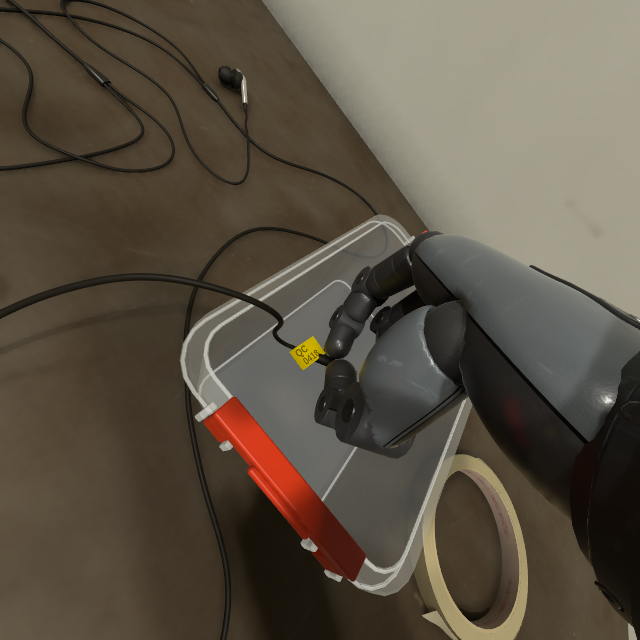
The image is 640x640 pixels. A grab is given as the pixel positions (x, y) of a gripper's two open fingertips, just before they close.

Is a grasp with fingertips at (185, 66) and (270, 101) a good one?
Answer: Yes

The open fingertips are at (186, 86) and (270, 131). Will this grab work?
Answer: No

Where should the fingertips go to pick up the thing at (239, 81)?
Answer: [[188, 63], [269, 105]]

